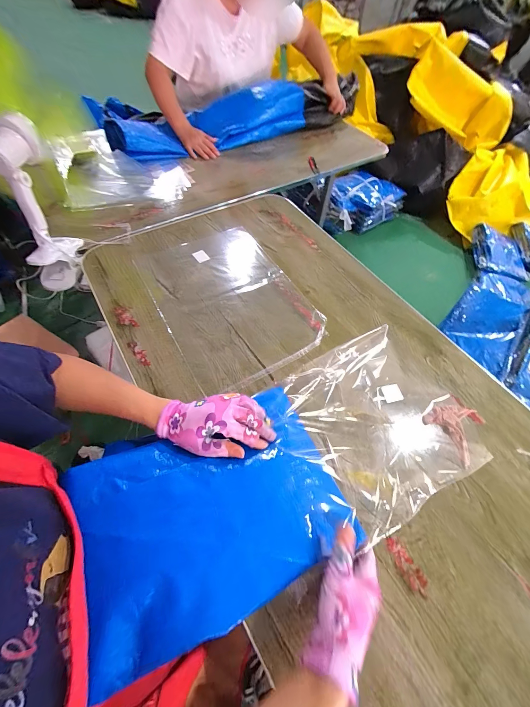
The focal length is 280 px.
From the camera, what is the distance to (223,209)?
79.4 cm

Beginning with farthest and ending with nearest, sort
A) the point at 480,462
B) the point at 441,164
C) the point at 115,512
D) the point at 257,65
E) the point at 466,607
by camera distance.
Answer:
the point at 441,164, the point at 257,65, the point at 480,462, the point at 466,607, the point at 115,512

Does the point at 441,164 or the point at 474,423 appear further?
the point at 441,164

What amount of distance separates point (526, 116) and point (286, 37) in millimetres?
1458

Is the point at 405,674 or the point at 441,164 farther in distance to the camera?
the point at 441,164

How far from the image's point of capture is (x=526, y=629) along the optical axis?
0.354 meters

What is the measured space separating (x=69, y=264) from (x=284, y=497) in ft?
2.284

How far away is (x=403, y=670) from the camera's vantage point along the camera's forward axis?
32.7 centimetres

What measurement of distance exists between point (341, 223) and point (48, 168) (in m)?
1.189

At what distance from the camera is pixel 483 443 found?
47.3 cm

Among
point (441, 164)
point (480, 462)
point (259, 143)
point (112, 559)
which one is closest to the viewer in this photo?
point (112, 559)

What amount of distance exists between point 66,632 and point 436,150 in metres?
2.039

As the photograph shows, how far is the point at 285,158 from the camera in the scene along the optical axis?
3.499 ft

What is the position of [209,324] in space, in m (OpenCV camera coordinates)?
(-0.118, -0.062, 0.587)

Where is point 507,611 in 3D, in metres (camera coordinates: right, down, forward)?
(0.317, 0.338, 0.361)

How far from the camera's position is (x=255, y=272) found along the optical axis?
670mm

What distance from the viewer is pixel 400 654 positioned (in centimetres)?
33.5

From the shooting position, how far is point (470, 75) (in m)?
1.424

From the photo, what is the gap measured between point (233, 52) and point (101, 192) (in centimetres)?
79.3

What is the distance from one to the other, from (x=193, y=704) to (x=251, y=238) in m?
0.853

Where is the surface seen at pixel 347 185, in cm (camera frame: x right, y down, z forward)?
(45.0, -92.0, 151.3)

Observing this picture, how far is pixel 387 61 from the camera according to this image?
1.468 meters

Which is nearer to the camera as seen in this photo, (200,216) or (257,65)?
(200,216)
